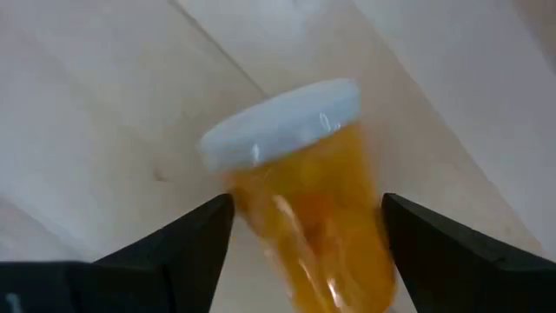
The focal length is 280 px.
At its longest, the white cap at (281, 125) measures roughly 6.3 cm.
